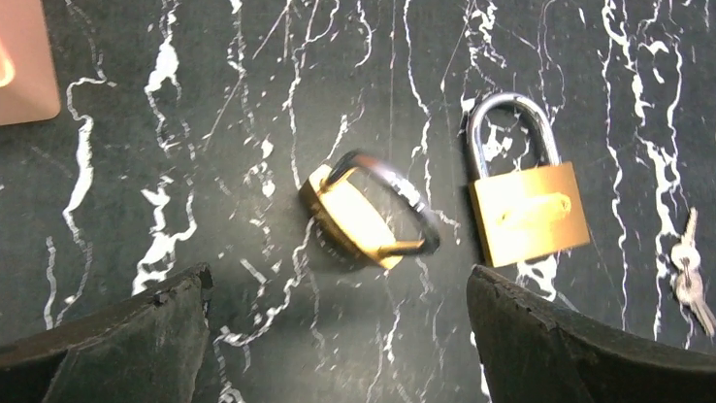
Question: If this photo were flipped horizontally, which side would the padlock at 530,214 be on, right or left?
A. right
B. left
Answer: B

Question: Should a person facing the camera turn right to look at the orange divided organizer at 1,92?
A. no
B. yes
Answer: B

